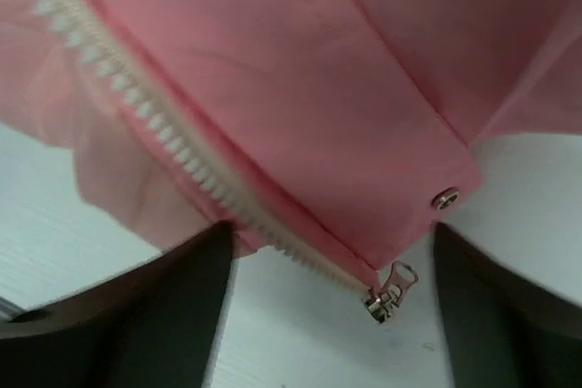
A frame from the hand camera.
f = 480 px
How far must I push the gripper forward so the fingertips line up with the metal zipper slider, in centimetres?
1.5 cm
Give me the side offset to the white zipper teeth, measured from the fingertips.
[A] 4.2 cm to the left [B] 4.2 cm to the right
A
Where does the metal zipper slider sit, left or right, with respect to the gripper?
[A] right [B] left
A
